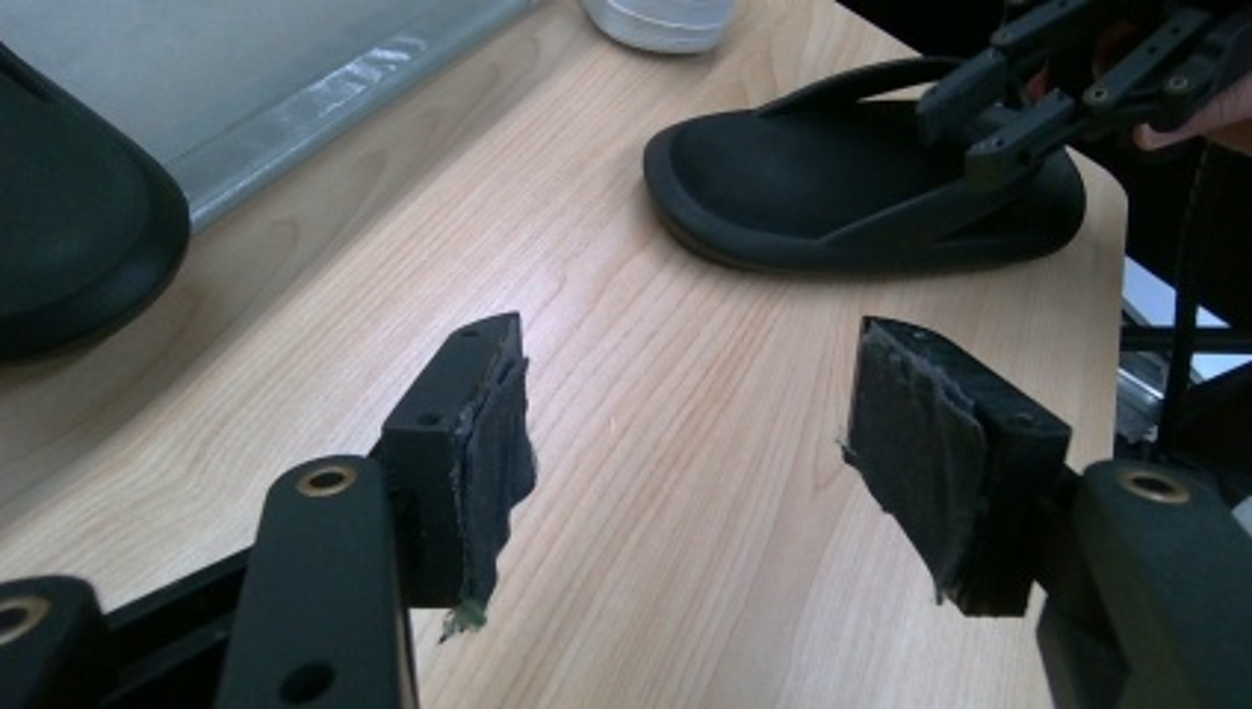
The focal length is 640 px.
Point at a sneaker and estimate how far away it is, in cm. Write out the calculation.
Position in the image: (689, 33)
Opposite edges: (597, 26), (724, 26)
Apparent size = 724 − 597 = 127 px
Actual size ≈ 6.9 cm
Depth = focal length × actual size / apparent size = 640 × 6.9 / 127 = 34.8 cm
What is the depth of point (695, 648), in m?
0.203
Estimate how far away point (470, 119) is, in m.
0.293
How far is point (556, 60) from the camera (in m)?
0.332
